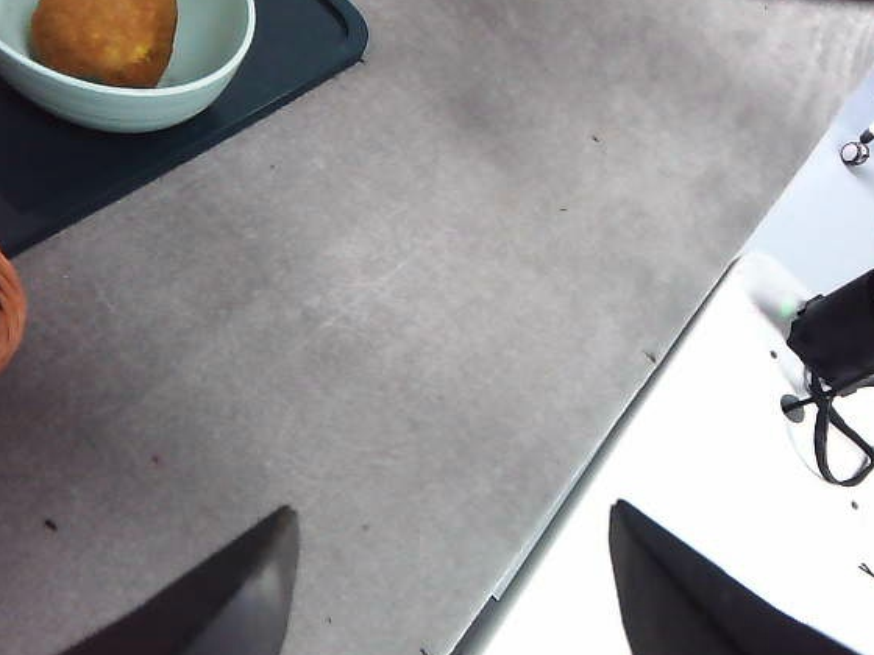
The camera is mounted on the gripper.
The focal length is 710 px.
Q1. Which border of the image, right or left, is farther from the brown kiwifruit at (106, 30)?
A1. right

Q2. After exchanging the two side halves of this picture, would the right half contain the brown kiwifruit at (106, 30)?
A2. yes

